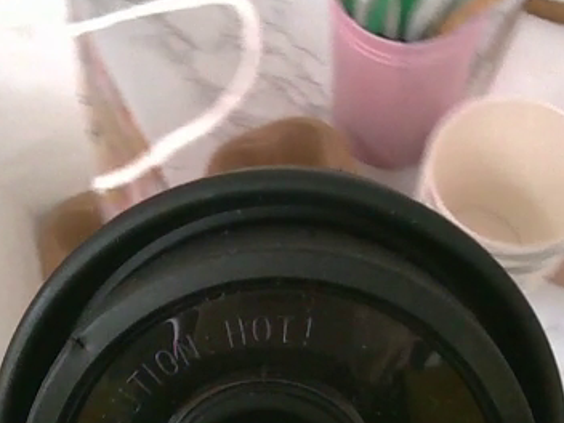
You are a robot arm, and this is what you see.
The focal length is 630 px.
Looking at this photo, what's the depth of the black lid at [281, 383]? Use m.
Approximately 0.078 meters
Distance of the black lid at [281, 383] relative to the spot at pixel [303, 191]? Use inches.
Approximately 1.1 inches
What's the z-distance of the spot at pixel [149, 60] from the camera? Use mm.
Approximately 610 millimeters
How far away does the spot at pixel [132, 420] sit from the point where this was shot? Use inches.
Approximately 3.1 inches
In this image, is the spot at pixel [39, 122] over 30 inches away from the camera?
No
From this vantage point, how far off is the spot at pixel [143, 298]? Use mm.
Approximately 78 millimeters
